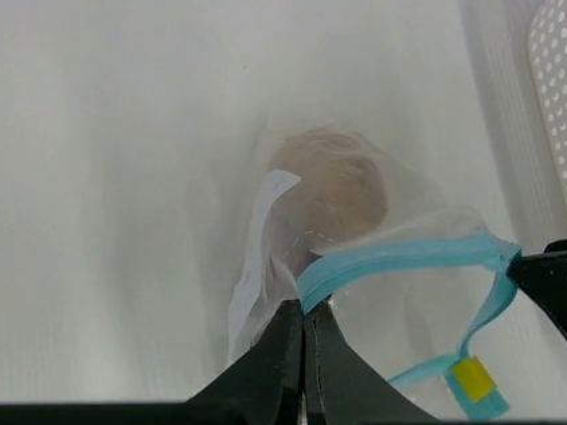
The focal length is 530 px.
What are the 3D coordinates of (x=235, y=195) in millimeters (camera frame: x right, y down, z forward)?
(-30, -10, 338)

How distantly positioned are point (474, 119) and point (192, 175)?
0.213 m

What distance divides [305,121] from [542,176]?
190mm

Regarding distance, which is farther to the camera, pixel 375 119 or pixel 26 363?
pixel 375 119

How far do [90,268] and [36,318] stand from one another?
0.040m

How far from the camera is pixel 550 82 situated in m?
0.379

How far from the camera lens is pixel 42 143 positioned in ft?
1.042

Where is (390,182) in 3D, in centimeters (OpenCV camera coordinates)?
(7.4, -2.0, 36.1)

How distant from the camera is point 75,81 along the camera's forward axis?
12.95 inches

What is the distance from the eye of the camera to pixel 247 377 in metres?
0.089

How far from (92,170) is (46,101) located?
1.94 inches

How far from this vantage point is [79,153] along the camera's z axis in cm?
32.1

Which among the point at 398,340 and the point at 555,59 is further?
the point at 555,59

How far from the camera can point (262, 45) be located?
14.26 inches

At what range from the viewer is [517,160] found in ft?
1.293

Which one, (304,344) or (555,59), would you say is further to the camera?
(555,59)

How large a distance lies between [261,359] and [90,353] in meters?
0.237

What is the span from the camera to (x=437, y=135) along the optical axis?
381 millimetres

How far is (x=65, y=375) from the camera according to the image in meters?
0.296

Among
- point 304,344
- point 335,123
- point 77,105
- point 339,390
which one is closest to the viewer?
point 339,390

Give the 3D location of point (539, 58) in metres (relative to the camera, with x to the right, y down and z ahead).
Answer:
(0.190, -0.114, 0.388)

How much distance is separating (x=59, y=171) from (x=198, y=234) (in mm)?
89

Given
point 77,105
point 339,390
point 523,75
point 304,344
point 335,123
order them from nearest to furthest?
point 339,390 → point 304,344 → point 77,105 → point 335,123 → point 523,75
